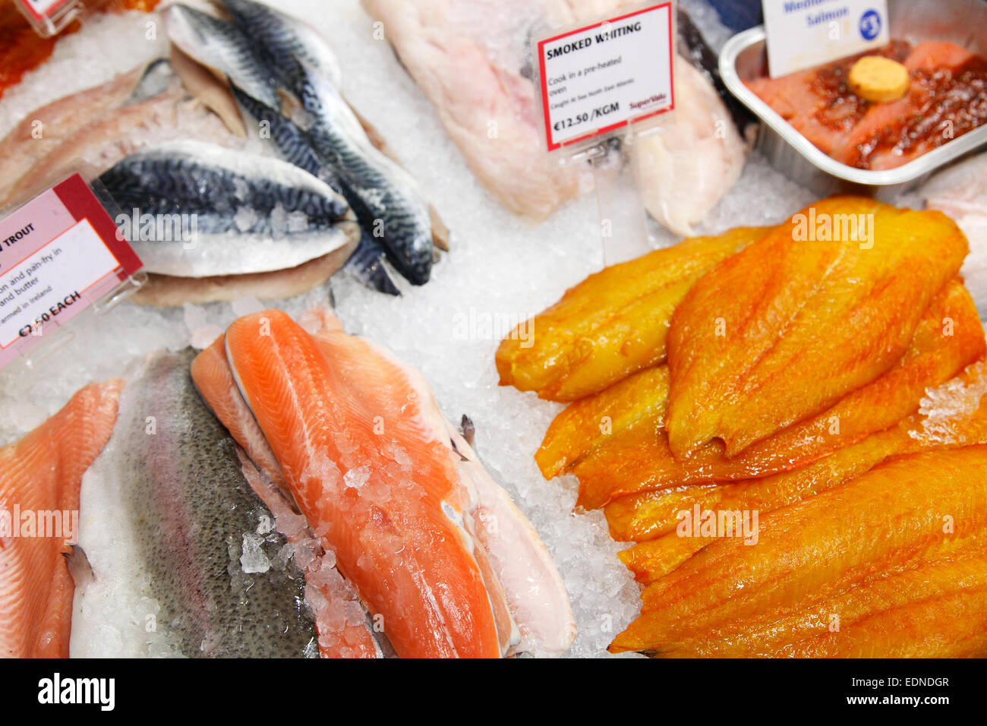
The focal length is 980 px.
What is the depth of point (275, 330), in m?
0.573
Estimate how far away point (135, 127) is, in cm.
67.2
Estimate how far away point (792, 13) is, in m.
0.776
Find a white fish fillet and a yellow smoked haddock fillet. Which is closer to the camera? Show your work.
White fish fillet: pixel (689, 156), depth ≈ 75.3 cm
Yellow smoked haddock fillet: pixel (802, 318), depth ≈ 57.0 cm
Comparison: 57.0 < 75.3
Closer: yellow smoked haddock fillet
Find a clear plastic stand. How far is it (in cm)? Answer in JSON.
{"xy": [618, 200], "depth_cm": 69.7}
